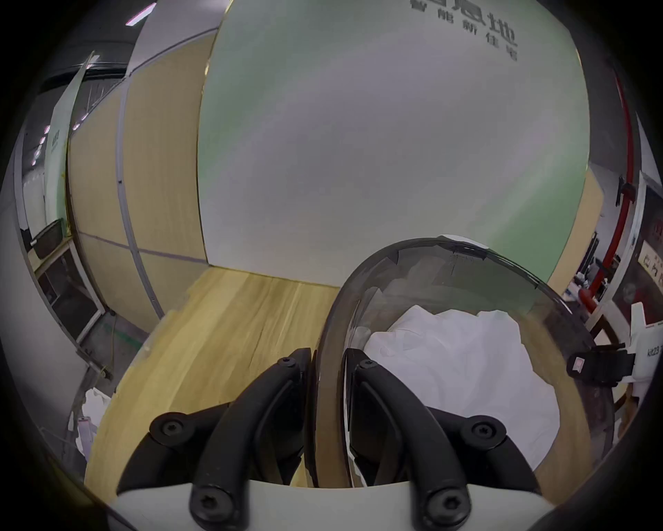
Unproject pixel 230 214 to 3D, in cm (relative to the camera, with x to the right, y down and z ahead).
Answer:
(-24.4, -12.4, 42.1)

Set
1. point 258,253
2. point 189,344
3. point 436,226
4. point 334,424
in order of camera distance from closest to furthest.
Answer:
point 334,424
point 189,344
point 436,226
point 258,253

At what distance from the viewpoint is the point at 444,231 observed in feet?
1.32

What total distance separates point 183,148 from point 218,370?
0.50 m

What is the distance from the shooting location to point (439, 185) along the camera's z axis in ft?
1.16

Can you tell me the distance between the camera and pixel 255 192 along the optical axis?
1.283 ft

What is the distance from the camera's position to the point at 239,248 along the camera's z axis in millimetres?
467

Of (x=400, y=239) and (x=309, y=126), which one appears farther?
(x=400, y=239)

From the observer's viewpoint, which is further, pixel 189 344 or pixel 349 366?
pixel 189 344

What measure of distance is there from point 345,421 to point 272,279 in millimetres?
455

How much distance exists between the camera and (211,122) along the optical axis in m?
0.30

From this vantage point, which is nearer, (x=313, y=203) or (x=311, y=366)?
(x=311, y=366)

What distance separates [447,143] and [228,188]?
48.3 cm

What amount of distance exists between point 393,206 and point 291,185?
0.22 metres

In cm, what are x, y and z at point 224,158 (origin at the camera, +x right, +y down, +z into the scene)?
(-23.7, -23.9, 35.0)

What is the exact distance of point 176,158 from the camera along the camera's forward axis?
1.130ft

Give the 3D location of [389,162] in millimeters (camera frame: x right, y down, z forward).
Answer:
(113, -204, 342)

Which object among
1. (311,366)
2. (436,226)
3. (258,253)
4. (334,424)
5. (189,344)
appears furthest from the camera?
(258,253)

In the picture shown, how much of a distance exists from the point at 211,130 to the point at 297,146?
0.695 ft

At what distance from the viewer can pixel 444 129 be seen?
0.950ft

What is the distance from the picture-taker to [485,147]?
0.947 ft

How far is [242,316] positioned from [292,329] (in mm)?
113

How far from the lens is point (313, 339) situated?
0.37 metres
